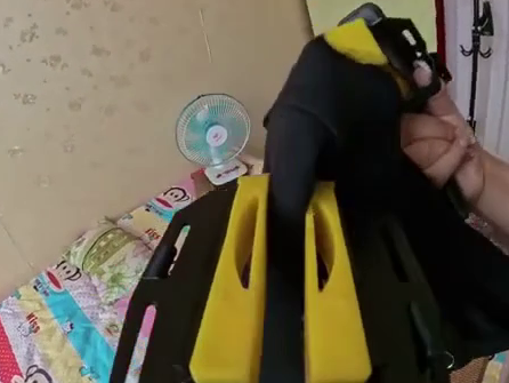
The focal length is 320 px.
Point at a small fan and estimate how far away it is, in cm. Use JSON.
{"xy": [215, 128], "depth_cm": 164.7}
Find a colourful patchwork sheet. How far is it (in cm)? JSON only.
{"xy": [40, 357], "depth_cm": 94.4}
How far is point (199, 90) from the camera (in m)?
1.878
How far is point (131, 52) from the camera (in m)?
1.533
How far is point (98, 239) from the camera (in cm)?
143.2
